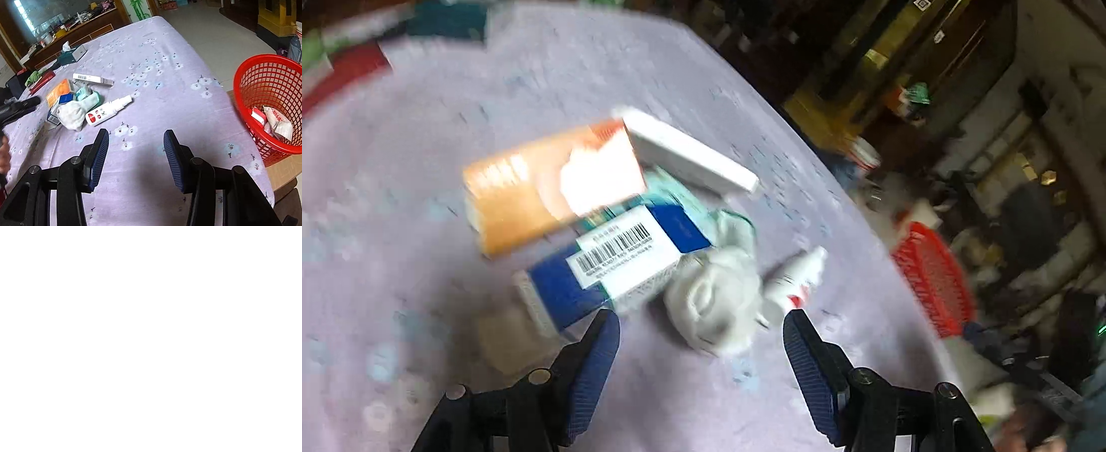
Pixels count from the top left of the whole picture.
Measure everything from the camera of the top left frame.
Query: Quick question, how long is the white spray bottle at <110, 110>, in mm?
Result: 101 millimeters
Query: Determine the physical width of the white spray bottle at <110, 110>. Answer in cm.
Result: 3.0 centimeters
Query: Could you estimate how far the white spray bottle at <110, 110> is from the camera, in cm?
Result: 27.5 centimeters
